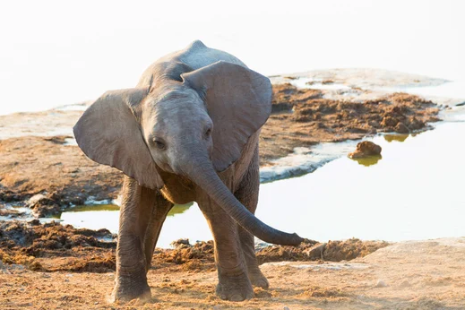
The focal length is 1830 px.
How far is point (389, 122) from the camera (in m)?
36.187
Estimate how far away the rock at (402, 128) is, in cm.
3568.7
